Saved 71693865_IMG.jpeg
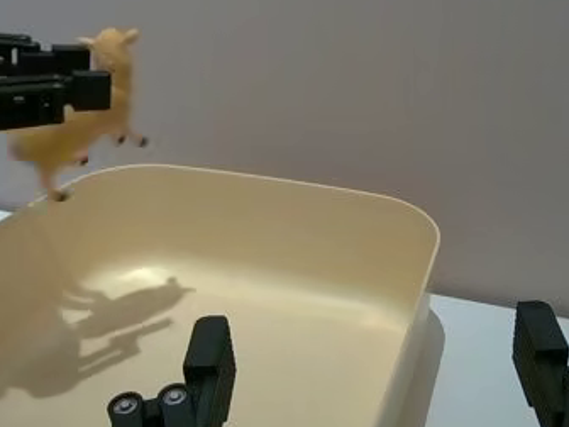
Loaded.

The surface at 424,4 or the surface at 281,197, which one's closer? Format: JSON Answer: {"answer": "surface at 424,4"}
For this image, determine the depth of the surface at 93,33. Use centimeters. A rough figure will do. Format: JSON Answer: {"answer_cm": 48}
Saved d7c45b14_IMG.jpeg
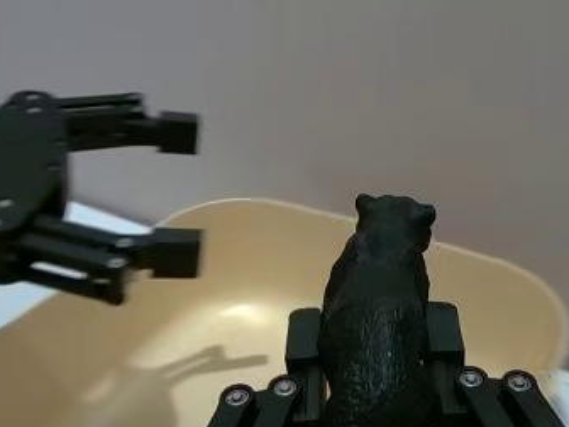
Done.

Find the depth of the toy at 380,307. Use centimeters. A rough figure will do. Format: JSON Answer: {"answer_cm": 16}
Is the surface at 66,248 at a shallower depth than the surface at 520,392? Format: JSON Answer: {"answer": false}
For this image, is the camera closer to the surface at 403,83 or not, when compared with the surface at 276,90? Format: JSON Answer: {"answer": true}
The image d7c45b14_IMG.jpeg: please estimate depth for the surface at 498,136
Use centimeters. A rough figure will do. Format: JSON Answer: {"answer_cm": 35}
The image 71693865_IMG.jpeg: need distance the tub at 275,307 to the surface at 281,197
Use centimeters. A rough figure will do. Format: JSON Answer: {"answer_cm": 7}
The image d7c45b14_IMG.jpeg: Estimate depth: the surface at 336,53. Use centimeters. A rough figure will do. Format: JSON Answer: {"answer_cm": 38}
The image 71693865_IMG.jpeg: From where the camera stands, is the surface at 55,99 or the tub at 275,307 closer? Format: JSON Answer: {"answer": "surface at 55,99"}
